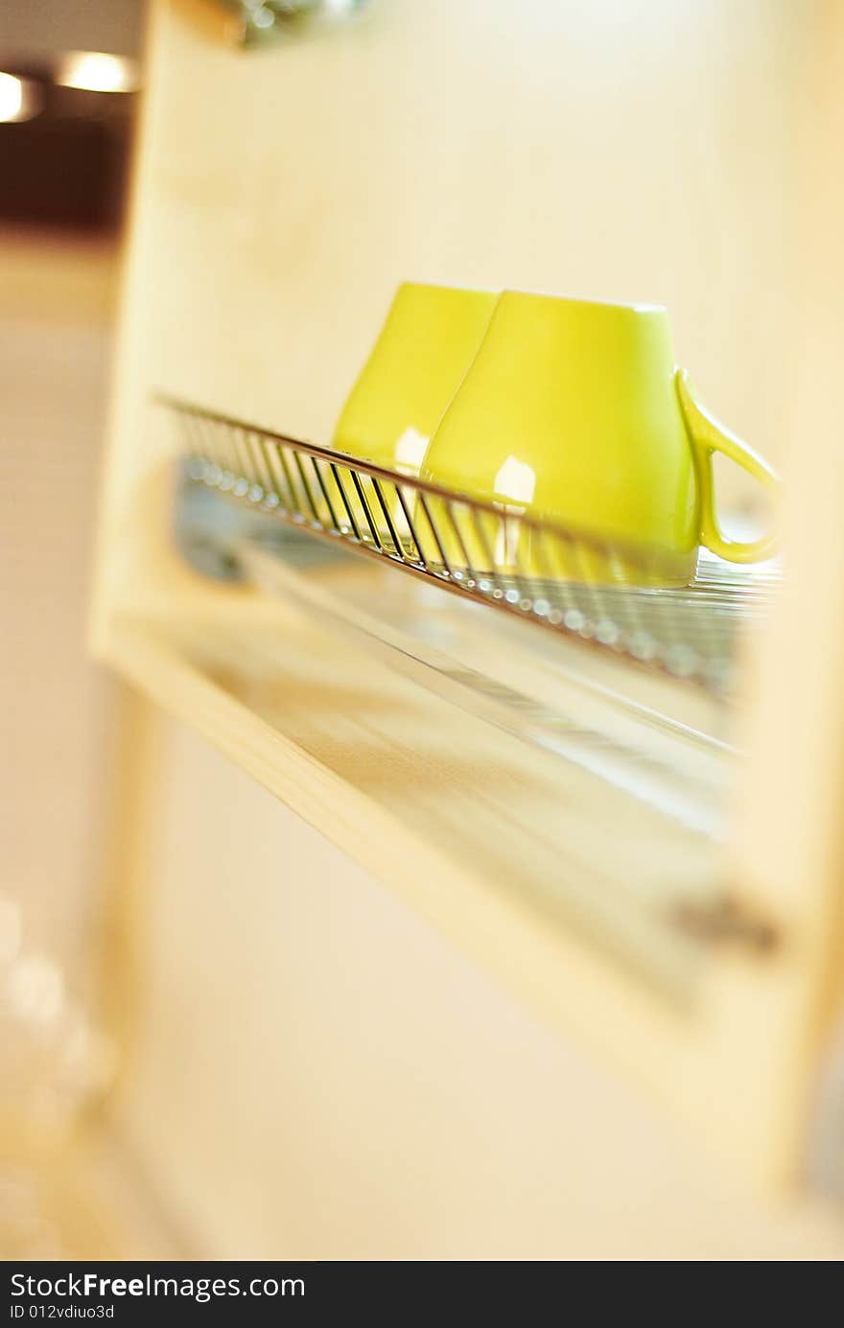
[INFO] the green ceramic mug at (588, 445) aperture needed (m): 0.09
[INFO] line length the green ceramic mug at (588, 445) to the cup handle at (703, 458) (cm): 4
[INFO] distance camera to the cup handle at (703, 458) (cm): 71
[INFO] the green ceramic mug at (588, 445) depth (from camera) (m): 0.69
